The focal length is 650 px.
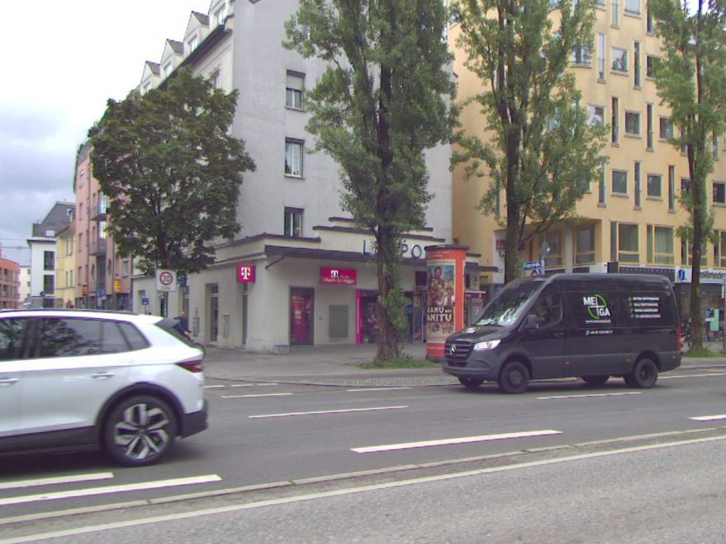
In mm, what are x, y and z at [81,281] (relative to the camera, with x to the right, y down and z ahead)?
(-25135, 835, 57249)

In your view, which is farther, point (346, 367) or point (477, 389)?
point (346, 367)

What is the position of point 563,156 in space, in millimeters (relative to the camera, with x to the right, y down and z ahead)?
(7018, -3885, 23280)

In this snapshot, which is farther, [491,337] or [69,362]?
[491,337]

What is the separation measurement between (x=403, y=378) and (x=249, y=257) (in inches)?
534

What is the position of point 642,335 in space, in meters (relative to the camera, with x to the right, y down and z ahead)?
(6.59, 1.45, 15.54)

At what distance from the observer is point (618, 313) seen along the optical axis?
50.4 ft

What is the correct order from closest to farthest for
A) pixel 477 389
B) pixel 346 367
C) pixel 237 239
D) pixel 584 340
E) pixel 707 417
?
pixel 707 417 → pixel 477 389 → pixel 584 340 → pixel 346 367 → pixel 237 239

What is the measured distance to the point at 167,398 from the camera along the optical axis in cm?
687

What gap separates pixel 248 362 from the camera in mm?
7544

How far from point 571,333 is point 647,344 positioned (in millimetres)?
2291

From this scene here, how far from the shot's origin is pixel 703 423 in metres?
8.46

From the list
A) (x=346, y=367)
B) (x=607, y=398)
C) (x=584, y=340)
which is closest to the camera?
(x=607, y=398)

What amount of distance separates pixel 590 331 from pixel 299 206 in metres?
20.2

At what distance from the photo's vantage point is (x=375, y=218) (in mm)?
20892

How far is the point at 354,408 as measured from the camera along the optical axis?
10841 mm

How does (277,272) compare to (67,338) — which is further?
(277,272)

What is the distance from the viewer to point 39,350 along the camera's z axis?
6.38 meters

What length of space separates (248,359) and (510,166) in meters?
18.3

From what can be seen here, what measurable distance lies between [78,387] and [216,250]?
25549 millimetres

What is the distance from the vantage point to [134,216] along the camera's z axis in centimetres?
2572

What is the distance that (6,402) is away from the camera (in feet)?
20.0

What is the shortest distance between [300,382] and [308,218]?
59.6ft
